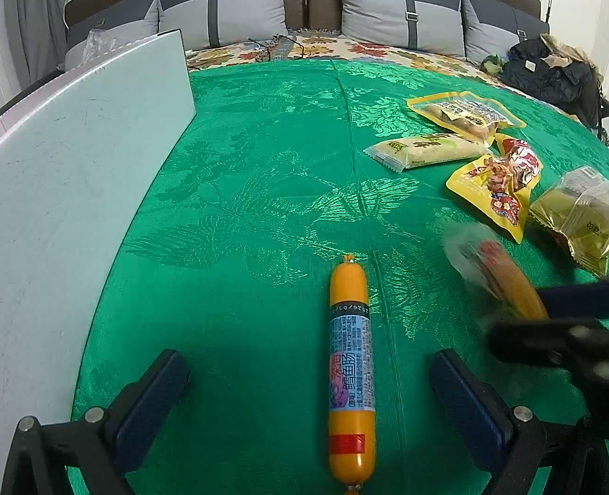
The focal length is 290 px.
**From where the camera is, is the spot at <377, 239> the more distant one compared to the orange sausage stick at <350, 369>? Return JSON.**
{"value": true}

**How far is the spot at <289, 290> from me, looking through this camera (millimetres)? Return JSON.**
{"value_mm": 133}

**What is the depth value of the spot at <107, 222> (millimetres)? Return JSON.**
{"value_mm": 139}

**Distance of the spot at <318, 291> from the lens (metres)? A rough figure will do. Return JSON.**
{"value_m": 0.13}

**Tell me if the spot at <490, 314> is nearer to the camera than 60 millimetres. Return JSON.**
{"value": false}

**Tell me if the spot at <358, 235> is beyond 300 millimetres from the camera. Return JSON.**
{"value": false}

